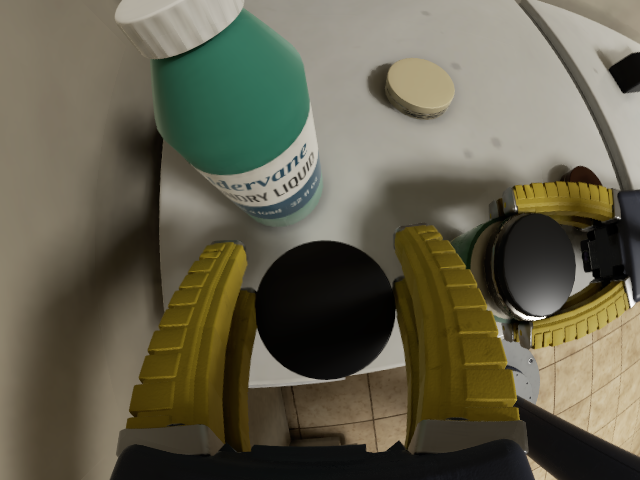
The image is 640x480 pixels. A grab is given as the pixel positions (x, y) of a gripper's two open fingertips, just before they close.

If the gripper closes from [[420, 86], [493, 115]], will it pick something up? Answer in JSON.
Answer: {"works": false, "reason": "finger_hits_object"}

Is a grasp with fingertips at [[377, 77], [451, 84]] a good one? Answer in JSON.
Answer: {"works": true}

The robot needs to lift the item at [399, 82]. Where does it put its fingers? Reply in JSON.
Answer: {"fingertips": [[379, 78], [455, 107]]}

